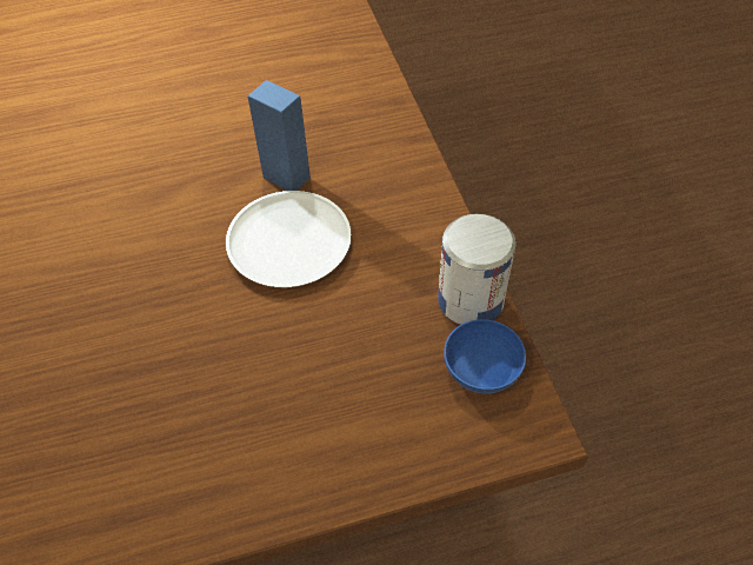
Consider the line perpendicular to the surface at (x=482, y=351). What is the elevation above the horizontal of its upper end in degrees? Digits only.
90
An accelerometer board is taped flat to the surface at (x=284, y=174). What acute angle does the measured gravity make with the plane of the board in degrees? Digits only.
0
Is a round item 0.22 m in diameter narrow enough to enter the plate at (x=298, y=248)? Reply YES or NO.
NO.
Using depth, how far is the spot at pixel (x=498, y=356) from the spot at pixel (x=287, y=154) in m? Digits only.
0.34
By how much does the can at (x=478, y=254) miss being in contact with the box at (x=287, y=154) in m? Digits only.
0.23
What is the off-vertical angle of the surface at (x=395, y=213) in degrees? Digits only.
90
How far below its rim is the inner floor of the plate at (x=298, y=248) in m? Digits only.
0.01
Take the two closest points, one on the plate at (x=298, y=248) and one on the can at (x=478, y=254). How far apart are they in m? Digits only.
0.12
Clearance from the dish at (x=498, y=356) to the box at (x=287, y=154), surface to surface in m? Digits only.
0.29
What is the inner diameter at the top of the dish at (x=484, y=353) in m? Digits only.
0.08
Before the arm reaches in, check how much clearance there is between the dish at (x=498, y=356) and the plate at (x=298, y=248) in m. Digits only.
0.16
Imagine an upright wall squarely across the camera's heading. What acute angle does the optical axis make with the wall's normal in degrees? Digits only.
53
